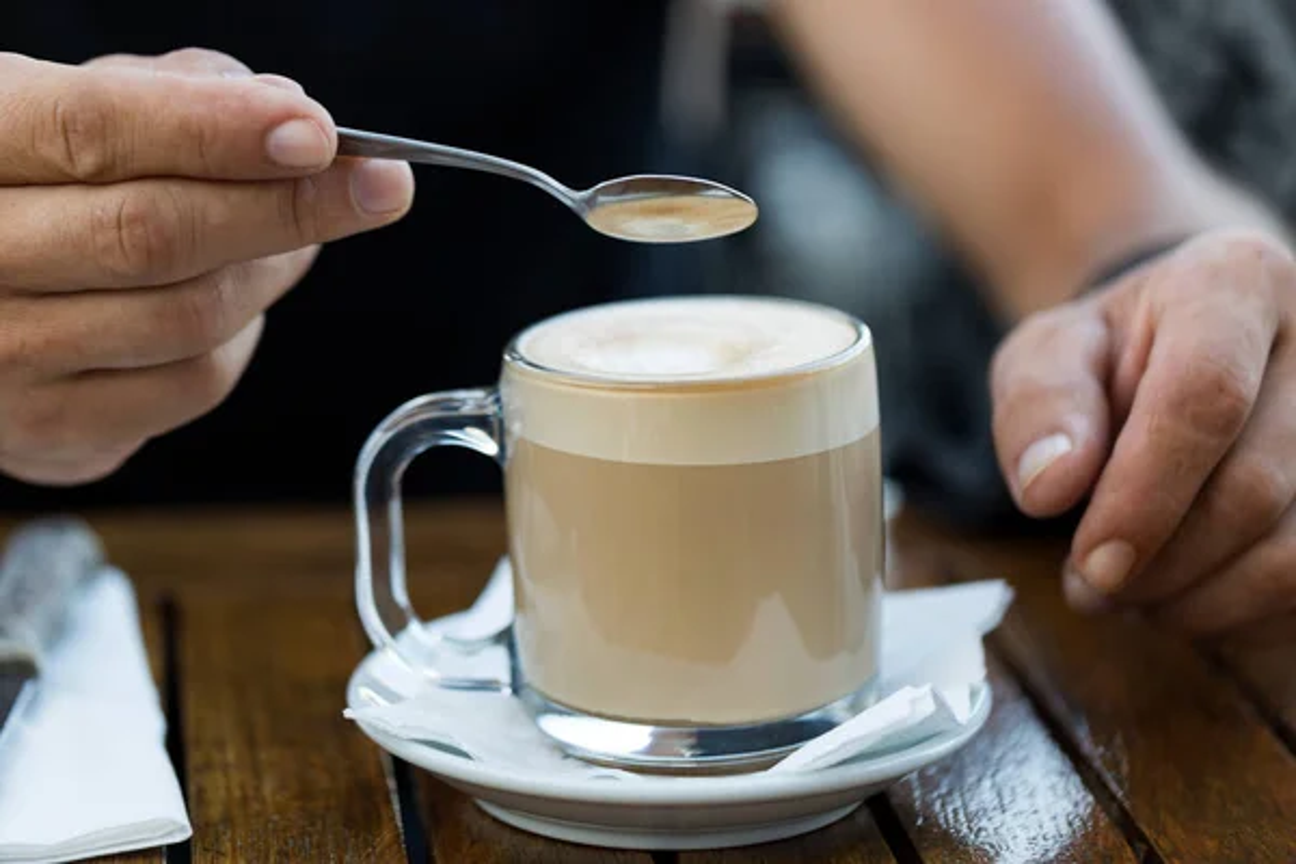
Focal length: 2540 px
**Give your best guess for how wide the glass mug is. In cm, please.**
It measures about 11.2 cm.

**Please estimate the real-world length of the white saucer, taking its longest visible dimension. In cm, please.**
I'd guess 12.6 cm.

